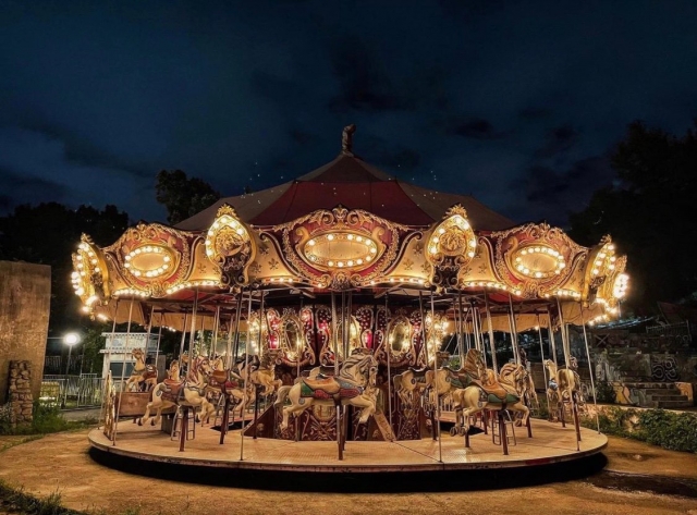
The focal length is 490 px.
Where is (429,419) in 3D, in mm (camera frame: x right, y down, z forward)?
(1555, 3110, 9445)

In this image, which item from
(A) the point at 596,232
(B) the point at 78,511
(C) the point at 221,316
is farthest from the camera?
(A) the point at 596,232

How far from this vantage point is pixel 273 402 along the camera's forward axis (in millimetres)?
9531

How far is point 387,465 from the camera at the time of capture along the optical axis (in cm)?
593

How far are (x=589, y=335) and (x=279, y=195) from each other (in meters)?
20.2

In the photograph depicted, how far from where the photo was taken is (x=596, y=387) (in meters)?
16.7

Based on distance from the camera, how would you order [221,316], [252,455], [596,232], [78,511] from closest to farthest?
[78,511] → [252,455] → [221,316] → [596,232]

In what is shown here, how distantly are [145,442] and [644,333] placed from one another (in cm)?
2600

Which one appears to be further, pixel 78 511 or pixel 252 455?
pixel 252 455

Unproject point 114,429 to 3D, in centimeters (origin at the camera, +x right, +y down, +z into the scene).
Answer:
(-359, 265, 758)

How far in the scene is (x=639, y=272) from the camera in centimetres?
2495

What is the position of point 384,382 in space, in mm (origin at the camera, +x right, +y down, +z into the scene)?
(708, 2432, 9570)

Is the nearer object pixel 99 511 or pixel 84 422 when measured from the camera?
pixel 99 511

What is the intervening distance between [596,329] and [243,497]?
953 inches

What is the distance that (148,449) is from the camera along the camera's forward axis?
281 inches

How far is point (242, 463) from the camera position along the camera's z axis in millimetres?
6117

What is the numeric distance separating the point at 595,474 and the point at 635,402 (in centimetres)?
957

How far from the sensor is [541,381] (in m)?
20.5

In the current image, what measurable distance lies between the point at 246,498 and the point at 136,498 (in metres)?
1.22

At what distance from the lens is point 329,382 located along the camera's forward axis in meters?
6.85

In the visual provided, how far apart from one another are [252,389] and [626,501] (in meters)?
6.51

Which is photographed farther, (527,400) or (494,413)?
(527,400)

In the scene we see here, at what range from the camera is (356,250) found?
7629 mm
